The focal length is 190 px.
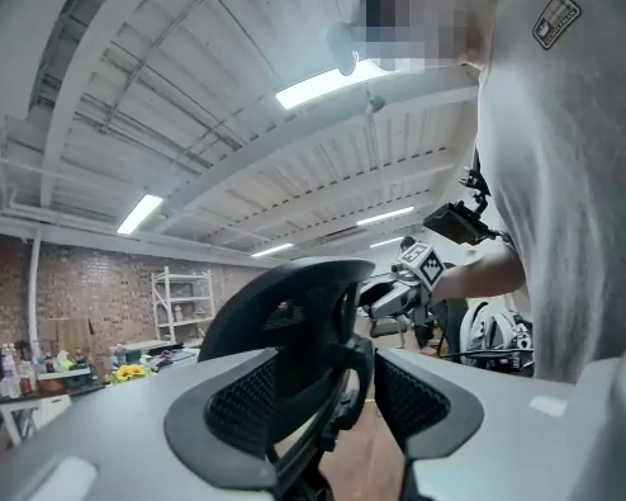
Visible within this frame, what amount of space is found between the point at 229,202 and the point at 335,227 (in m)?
2.676

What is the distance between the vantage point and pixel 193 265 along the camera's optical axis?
4.095m

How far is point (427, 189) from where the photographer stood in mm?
4100

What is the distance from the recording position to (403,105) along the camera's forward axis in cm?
152.4

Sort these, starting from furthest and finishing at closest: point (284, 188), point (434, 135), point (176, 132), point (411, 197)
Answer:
1. point (411, 197)
2. point (284, 188)
3. point (434, 135)
4. point (176, 132)

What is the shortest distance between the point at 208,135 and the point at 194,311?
353.4cm

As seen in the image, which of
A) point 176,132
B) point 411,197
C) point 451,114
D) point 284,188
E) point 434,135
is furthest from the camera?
point 411,197

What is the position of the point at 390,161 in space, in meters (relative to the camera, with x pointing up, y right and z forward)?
(1.522, 1.303, 2.950)

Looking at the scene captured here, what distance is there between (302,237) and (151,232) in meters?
3.525

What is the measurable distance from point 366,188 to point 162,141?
302.9 centimetres

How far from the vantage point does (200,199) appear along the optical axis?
8.267ft

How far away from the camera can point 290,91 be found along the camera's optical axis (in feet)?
3.506

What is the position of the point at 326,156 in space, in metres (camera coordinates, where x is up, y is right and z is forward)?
(1.375, 0.185, 2.648)

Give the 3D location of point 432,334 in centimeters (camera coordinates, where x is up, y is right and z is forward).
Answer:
(-96.4, 138.7, 186.2)

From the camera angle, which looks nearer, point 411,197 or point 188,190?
point 188,190

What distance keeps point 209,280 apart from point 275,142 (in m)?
3.102

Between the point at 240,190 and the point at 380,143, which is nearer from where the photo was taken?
the point at 380,143

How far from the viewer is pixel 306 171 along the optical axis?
291.9cm

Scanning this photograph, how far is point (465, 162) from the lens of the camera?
8.024ft

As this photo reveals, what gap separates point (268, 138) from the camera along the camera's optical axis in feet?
6.578

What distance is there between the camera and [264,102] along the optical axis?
1635 millimetres

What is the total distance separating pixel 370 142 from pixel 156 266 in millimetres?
4426

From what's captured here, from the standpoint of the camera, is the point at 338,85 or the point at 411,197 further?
the point at 411,197
